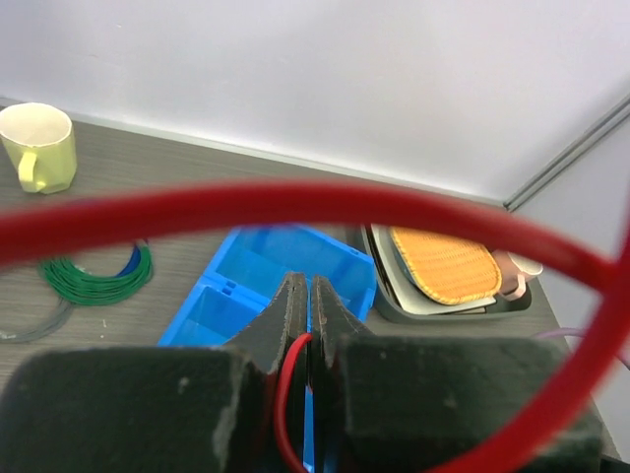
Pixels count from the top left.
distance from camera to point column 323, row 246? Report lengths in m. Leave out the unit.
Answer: 0.578
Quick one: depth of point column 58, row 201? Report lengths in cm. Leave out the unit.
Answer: 57.0
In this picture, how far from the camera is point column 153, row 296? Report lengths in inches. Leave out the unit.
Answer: 21.4
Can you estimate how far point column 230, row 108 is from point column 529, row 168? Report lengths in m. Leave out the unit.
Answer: 0.709
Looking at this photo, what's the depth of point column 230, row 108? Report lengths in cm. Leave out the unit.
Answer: 72.0
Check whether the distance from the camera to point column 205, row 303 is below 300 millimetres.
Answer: No.
